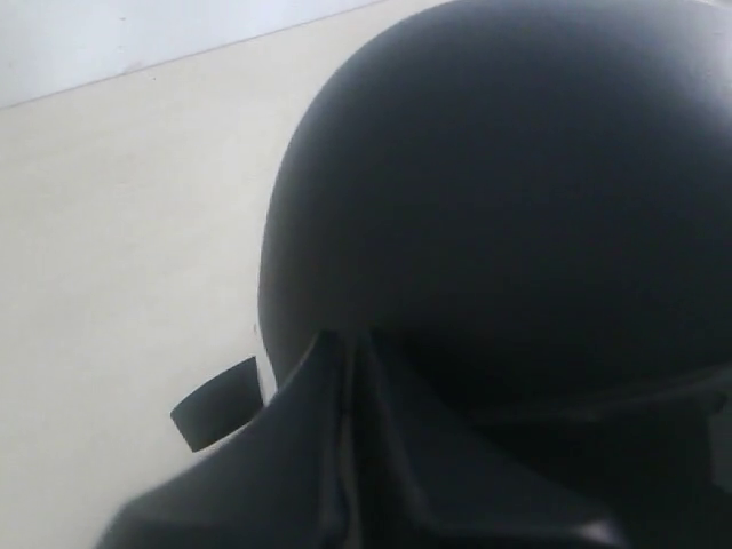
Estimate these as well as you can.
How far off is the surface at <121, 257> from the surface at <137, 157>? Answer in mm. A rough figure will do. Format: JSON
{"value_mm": 106}
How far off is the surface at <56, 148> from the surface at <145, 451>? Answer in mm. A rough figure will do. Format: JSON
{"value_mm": 276}
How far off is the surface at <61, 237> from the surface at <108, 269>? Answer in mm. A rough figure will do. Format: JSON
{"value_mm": 46}
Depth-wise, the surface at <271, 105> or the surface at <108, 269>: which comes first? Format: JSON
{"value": "surface at <108, 269>"}
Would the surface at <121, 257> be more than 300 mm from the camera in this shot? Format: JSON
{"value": true}
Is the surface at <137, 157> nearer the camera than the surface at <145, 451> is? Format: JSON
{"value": false}
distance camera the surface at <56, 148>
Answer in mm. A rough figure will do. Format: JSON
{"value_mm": 498}
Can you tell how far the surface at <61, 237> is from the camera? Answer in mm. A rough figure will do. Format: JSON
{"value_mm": 459}
